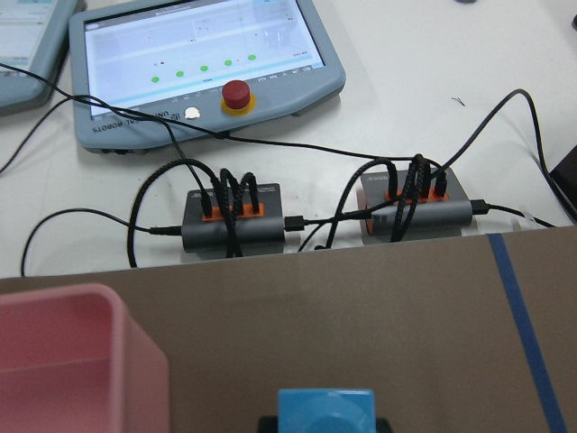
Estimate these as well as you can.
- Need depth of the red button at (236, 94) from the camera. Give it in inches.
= 16.9
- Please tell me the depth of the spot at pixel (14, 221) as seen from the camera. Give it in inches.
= 16.9
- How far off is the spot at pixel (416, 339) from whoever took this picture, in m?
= 0.262
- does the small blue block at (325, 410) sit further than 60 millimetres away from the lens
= Yes
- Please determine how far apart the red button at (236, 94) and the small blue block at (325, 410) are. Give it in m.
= 0.356
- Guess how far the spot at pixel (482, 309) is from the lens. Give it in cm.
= 27.0
